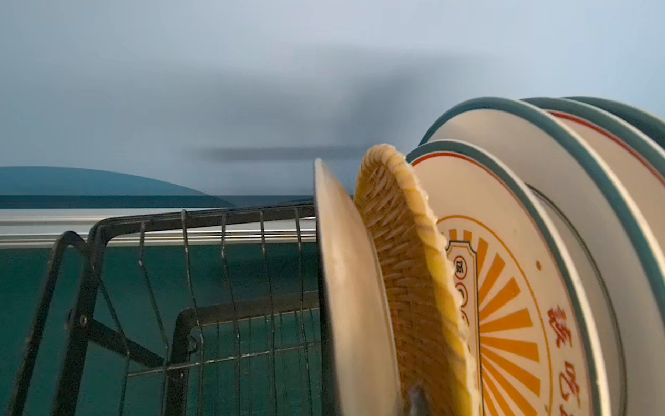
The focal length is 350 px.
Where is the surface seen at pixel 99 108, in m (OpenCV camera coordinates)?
(-0.203, -0.083, 0.343)

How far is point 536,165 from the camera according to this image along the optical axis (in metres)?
0.124

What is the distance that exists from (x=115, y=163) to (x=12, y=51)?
13.2 cm

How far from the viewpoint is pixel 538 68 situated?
0.309 m

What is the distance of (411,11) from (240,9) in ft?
0.418

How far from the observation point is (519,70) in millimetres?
312

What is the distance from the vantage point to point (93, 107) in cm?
34.1

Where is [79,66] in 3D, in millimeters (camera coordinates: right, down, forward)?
(-195, -104, 305)

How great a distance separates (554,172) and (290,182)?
351 millimetres

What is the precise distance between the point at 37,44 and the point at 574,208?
1.189 ft

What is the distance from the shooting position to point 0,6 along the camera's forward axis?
0.265 m

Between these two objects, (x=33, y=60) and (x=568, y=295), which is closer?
(x=568, y=295)

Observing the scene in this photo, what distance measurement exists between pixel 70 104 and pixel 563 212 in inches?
15.19

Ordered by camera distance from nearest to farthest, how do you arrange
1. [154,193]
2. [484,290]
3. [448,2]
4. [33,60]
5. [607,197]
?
[607,197]
[484,290]
[448,2]
[33,60]
[154,193]

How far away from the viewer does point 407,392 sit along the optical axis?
0.272ft

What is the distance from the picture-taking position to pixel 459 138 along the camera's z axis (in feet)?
0.554

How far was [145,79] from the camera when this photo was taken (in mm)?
317

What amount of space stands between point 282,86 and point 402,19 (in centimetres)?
11.9

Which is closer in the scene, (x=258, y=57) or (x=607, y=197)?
(x=607, y=197)

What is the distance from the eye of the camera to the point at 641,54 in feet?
0.981

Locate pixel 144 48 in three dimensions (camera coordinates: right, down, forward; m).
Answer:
(-0.142, -0.115, 0.294)

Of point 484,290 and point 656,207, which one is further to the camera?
point 484,290

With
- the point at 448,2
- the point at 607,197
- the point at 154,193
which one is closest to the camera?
the point at 607,197
